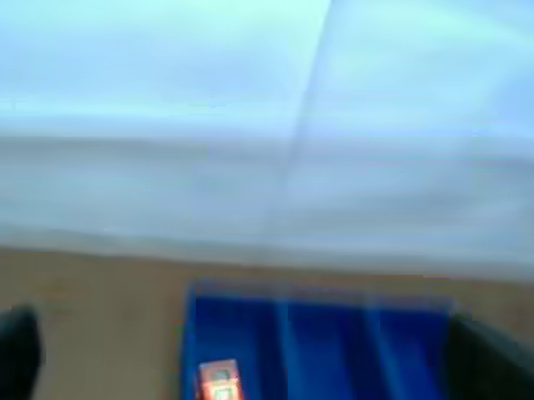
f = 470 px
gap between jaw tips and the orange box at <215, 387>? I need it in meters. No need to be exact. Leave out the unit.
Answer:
0.37
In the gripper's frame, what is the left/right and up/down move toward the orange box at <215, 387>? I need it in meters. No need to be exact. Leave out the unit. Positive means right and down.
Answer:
(-0.03, 0.30)
